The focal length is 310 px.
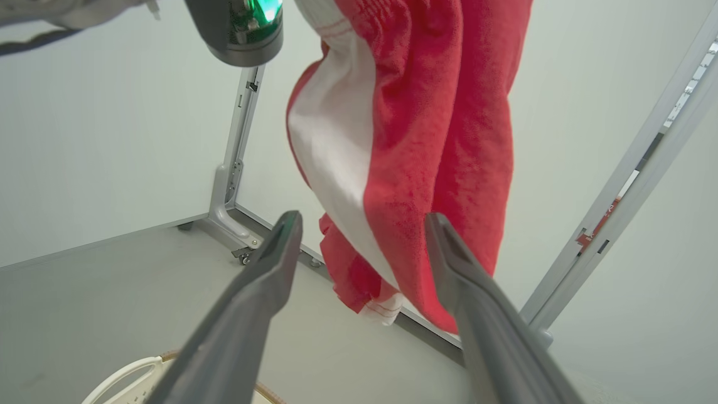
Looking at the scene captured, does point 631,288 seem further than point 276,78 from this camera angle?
No

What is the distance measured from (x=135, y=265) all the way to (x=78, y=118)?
1.351 ft

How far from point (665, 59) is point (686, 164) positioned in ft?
0.687

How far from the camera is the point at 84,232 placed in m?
0.647

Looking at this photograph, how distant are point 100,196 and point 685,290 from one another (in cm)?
125.5

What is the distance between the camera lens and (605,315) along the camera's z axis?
2.276 feet

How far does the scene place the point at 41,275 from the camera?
0.665 meters

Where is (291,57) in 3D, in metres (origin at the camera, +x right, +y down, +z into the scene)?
(-0.195, -0.418, 0.870)

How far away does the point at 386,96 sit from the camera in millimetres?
126

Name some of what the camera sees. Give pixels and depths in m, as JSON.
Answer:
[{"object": "cloth", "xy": [427, 95], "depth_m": 0.120}]

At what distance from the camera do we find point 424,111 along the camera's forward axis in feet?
0.398

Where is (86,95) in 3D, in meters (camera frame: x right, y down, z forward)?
(-0.505, -0.199, 0.537)

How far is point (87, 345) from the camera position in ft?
1.875

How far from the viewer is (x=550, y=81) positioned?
0.652m

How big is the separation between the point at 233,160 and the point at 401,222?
984mm

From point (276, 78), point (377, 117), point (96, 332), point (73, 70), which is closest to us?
point (377, 117)

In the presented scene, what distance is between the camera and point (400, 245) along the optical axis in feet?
0.426

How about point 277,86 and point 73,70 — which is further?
point 277,86
